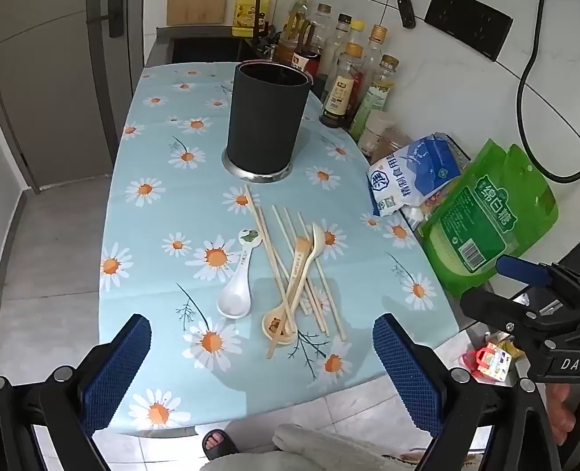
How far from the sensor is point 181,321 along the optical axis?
27.1 cm

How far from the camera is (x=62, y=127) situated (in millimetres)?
1050

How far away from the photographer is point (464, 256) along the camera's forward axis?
0.348 metres

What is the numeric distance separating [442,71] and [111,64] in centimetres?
134.7

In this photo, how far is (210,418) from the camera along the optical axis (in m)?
0.219

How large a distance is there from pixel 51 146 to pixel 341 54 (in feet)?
5.290

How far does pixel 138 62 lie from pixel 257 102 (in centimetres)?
114.3

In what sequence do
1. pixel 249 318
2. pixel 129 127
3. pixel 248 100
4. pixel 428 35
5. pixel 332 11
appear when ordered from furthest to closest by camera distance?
pixel 332 11 > pixel 129 127 > pixel 428 35 > pixel 248 100 > pixel 249 318

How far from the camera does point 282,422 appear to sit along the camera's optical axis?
94.4 cm

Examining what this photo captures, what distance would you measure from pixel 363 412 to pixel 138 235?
1184 millimetres

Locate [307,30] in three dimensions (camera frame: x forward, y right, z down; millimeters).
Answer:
(589, 61, -545)

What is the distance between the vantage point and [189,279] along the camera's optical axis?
30.3cm

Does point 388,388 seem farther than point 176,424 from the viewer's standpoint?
Yes

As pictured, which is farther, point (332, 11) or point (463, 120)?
point (332, 11)

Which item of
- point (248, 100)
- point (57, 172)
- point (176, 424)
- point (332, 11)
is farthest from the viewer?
point (57, 172)

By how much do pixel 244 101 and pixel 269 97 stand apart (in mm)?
37

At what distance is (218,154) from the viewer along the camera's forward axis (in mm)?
448

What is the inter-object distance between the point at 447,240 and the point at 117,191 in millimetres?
506

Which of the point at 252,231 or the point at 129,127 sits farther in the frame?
the point at 129,127

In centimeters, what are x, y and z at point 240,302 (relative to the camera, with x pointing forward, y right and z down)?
(29.1, -5.3, 7.2)

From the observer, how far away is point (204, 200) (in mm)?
380

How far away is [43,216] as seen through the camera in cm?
118.3

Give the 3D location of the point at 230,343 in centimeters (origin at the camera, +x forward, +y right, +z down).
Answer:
(27.1, -6.2, 11.5)
